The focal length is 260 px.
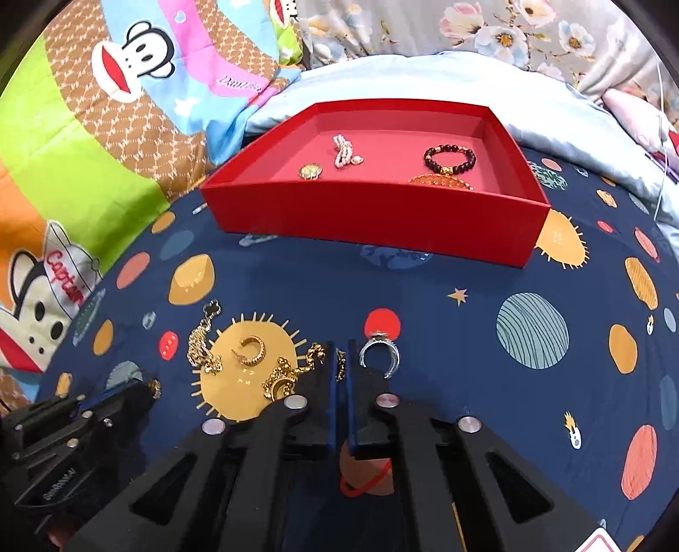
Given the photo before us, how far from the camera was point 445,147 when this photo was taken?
0.249m

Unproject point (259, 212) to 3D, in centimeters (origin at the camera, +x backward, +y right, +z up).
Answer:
(-17.8, -5.9, 5.3)

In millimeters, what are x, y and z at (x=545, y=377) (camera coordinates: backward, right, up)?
(-98, 105, -47)

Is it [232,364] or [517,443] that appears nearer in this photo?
[517,443]

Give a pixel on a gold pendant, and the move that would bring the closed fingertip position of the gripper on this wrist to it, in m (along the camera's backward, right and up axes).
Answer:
[310,170], offset (-0.100, -0.030, 0.144)

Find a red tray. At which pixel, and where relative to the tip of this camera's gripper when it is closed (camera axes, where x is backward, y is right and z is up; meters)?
(374, 221), offset (-0.024, 0.018, 0.075)

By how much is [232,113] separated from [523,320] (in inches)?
19.17

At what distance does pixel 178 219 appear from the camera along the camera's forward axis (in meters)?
0.255

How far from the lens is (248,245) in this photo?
0.192m

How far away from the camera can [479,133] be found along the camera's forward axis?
0.864ft

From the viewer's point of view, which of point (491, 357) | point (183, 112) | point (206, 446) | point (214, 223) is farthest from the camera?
point (183, 112)

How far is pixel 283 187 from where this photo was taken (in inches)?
5.97

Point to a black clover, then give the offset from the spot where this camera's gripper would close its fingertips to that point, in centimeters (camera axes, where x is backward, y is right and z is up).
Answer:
(201, 344), offset (-1.6, -8.8, 0.0)

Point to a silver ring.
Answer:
[379,352]

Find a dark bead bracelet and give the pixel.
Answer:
(449, 159)

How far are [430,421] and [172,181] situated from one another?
396 millimetres

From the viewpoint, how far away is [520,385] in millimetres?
100

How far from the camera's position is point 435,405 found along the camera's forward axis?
0.347ft

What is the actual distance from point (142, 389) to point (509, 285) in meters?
0.231

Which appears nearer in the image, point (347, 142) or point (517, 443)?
point (517, 443)

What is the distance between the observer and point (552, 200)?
181 millimetres

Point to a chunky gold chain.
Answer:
(293, 372)

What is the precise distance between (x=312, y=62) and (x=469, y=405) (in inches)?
47.19
